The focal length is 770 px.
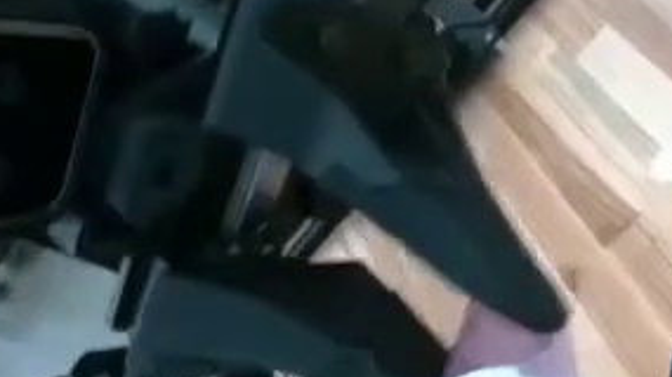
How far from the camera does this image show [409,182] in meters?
0.143

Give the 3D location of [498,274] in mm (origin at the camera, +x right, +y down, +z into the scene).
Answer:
(29, 15, 133)

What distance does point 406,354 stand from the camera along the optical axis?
0.154 meters

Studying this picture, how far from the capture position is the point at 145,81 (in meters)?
0.179

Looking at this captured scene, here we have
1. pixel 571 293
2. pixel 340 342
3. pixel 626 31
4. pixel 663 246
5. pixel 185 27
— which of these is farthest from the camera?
pixel 626 31

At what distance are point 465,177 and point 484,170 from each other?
60.0 cm

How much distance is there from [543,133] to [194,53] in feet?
1.851

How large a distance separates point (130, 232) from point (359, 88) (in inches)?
2.55

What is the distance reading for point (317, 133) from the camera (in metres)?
0.153

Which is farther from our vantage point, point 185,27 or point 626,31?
point 626,31

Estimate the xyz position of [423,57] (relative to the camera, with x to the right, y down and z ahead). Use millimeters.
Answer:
(21, -30, 176)

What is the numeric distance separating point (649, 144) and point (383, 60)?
0.494 m

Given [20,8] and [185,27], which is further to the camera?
[185,27]

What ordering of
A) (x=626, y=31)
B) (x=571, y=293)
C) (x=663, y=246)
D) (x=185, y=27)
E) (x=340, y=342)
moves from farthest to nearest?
1. (x=626, y=31)
2. (x=571, y=293)
3. (x=663, y=246)
4. (x=185, y=27)
5. (x=340, y=342)

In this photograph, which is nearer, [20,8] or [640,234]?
[20,8]

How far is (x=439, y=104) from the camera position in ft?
0.585

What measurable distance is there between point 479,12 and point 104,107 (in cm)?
68.3

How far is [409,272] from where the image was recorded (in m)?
0.762

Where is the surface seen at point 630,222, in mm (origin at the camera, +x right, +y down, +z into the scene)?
(235, 26, 582)

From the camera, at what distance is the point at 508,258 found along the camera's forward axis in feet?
0.454

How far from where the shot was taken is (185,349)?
0.567 feet

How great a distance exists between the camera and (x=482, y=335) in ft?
0.457

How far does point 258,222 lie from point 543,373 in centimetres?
8.4
